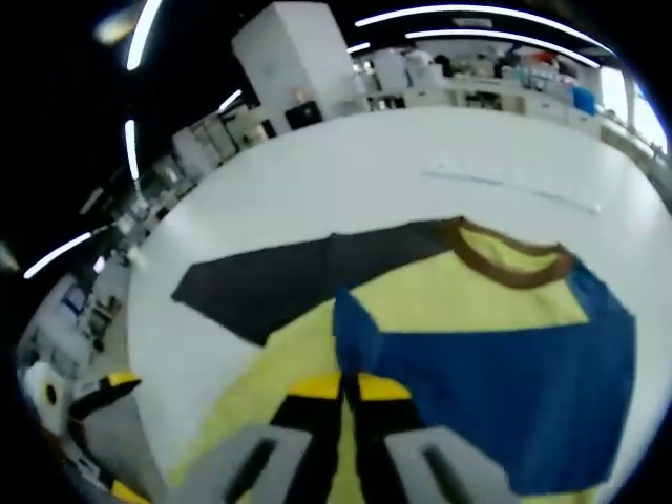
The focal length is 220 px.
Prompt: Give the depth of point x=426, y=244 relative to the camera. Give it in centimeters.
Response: About 20.5 centimeters

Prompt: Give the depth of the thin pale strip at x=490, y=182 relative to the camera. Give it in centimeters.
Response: About 24.6 centimeters

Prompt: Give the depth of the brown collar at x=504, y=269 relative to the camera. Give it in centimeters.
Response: About 15.6 centimeters

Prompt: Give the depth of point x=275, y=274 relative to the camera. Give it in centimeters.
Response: About 25.6 centimeters

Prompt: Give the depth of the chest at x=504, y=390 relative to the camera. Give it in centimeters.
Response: About 10.0 centimeters

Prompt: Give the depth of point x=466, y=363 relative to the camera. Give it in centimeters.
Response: About 12.4 centimeters

